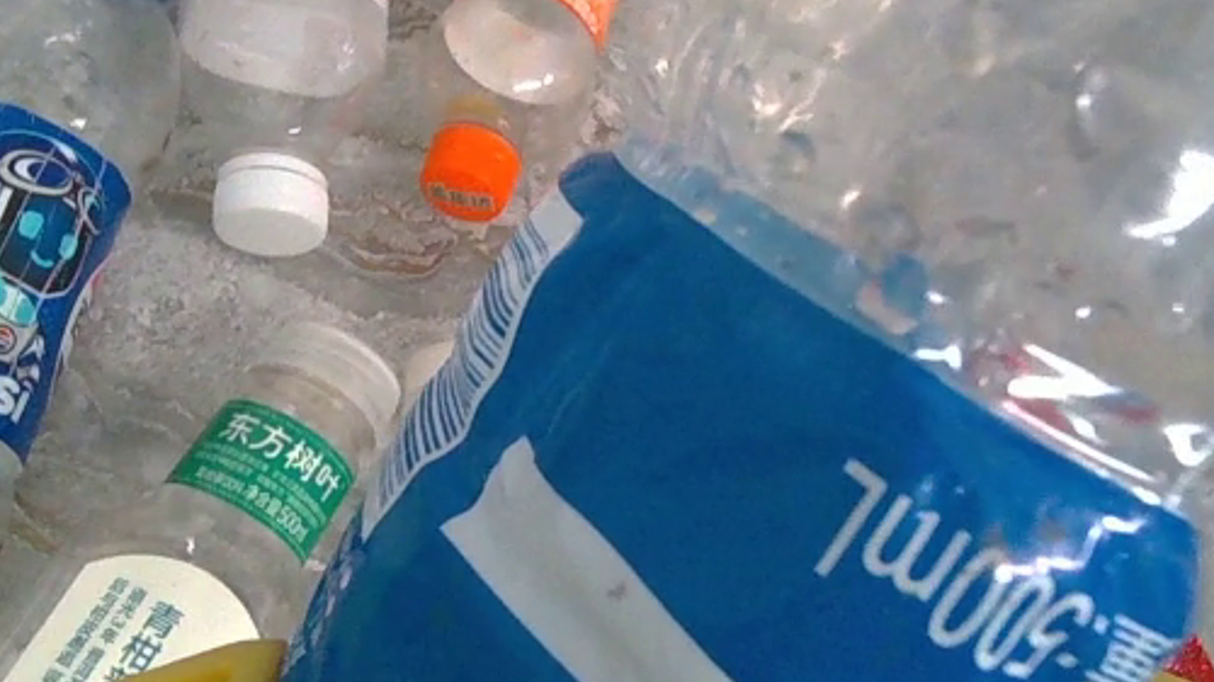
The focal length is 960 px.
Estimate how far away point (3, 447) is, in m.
0.21
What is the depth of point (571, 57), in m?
0.34
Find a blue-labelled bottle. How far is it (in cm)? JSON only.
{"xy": [761, 581], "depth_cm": 5.7}
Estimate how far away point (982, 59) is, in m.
0.07
